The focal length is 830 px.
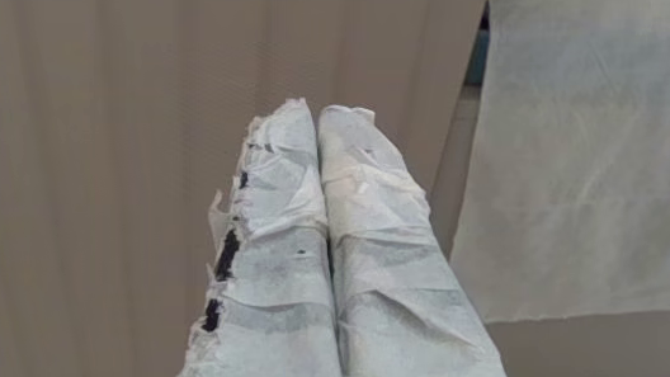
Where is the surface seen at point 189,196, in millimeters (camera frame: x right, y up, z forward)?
(-98, -5, 544)

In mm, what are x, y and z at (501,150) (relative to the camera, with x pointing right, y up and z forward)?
(108, 25, 563)

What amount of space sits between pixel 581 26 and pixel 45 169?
0.35 metres

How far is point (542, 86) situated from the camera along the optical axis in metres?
0.53

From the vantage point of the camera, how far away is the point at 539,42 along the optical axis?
0.52 m

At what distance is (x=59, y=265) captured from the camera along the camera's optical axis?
0.58m

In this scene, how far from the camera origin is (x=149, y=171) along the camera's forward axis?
0.52 m

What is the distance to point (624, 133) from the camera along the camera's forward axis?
0.57m

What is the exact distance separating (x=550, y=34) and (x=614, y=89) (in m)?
0.06

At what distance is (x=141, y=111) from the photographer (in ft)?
1.61

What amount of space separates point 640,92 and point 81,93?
1.148ft

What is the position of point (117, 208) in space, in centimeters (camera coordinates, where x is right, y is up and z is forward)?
(-14.8, -1.4, 54.6)

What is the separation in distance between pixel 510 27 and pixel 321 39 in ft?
0.41

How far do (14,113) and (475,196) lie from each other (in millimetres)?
315

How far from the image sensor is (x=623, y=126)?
56.2cm

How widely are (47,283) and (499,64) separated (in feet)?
1.16

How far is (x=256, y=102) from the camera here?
0.49m

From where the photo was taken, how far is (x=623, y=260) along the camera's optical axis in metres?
0.65
